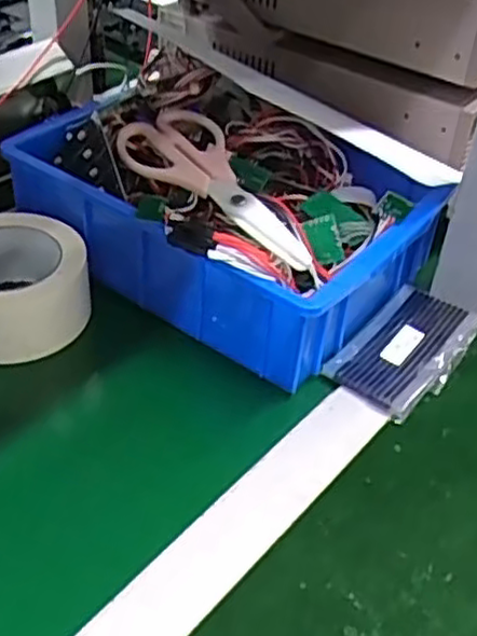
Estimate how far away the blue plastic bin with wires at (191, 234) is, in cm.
57.7
